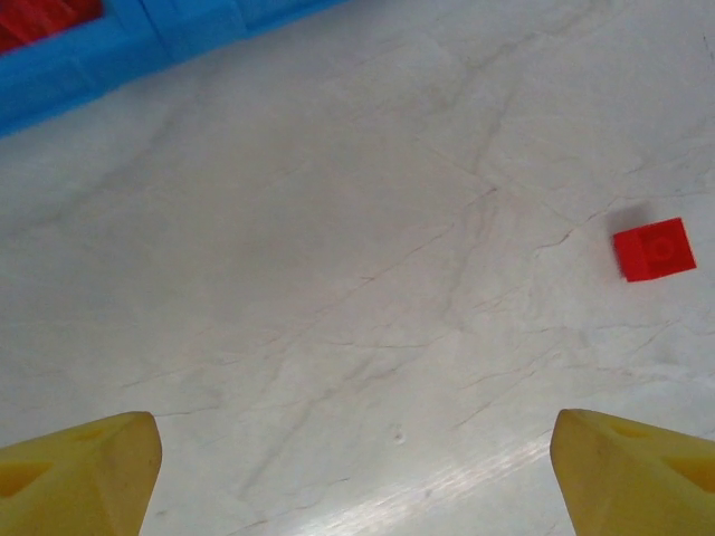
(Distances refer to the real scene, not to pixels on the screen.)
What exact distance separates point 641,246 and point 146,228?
28.9 centimetres

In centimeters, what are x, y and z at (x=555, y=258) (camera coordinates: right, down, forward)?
(12.7, -0.7, 27.2)

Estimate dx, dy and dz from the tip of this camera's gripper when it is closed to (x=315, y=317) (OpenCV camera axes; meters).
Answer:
(-0.021, -0.007, 0.162)

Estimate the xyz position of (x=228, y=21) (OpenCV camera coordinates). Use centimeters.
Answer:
(-6.5, -13.0, 22.9)

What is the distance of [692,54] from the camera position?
298 mm

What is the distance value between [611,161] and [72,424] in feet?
1.18

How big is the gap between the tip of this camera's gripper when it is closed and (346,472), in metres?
0.17

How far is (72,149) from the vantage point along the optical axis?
0.834 feet

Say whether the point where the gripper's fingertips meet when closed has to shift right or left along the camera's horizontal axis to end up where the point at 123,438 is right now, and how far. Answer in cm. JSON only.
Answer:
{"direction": "left", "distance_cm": 4.2}

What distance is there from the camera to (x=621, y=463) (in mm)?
71

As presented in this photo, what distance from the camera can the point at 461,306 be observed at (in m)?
0.26

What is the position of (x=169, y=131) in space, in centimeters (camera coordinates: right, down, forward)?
(-10.9, -8.3, 26.0)

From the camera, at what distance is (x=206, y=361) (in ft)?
0.81

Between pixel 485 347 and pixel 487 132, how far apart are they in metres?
0.14

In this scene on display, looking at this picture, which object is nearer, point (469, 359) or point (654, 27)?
point (469, 359)

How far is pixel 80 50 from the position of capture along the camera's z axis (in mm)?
205

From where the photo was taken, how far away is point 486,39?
0.937 feet

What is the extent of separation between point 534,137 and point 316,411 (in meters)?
0.22

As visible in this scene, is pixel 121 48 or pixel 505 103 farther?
pixel 505 103

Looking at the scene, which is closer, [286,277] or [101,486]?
[101,486]

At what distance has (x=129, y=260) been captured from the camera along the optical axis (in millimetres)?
250

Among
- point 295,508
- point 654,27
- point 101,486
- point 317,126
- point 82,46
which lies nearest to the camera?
point 101,486

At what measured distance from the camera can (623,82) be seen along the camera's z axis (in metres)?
0.29

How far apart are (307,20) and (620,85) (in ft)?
0.69

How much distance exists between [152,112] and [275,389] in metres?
0.18

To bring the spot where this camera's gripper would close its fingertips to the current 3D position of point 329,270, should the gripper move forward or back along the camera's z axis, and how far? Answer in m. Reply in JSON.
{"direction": "forward", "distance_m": 0.166}

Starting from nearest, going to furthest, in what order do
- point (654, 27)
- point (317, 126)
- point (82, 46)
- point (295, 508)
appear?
1. point (82, 46)
2. point (295, 508)
3. point (317, 126)
4. point (654, 27)
